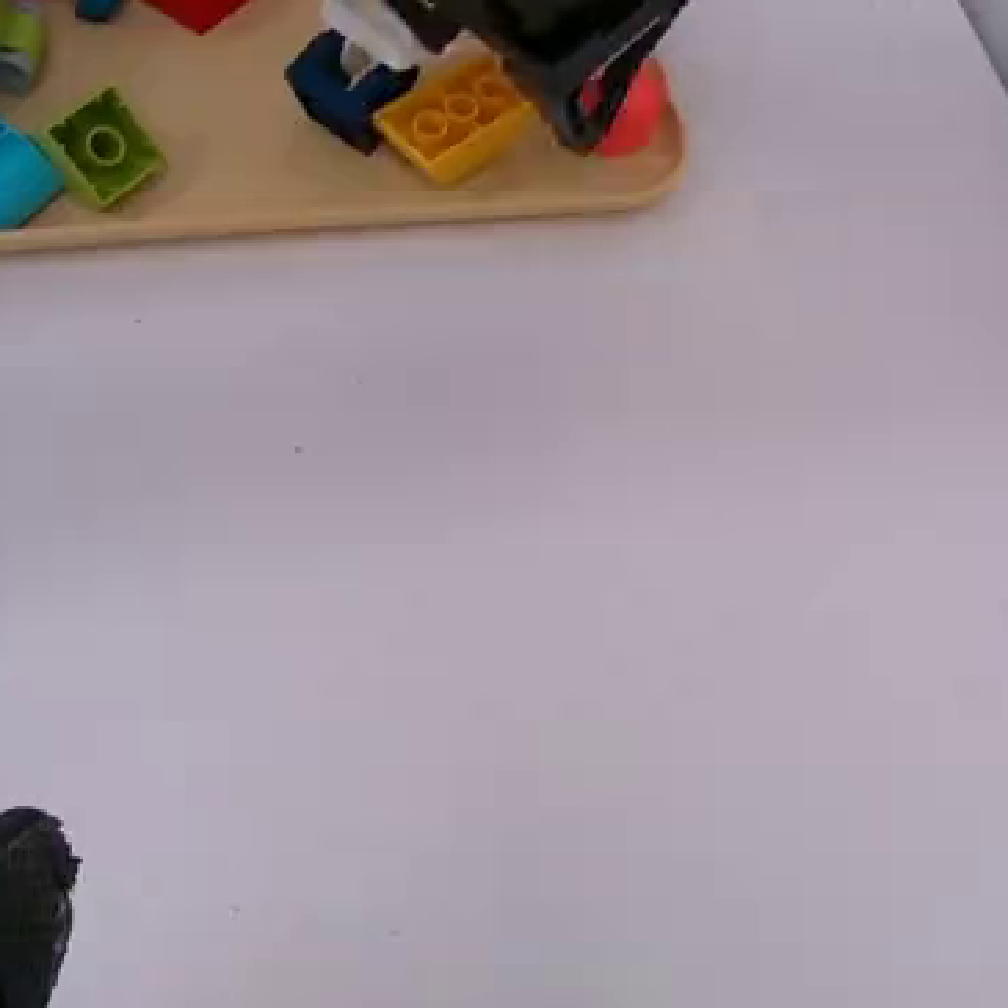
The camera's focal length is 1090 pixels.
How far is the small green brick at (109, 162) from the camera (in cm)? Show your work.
True span ≈ 3.4 cm
Edges: (73, 111), (132, 195)
Span in the image = √((132 − 73)² + (195 − 111)²) = 103 px
Depth = focal length × true span ÷ span in the image = 1090 × 3.4 ÷ 103 = 36.0 cm
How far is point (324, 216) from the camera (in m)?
0.404
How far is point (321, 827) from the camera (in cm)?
31.7
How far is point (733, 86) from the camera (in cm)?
48.8
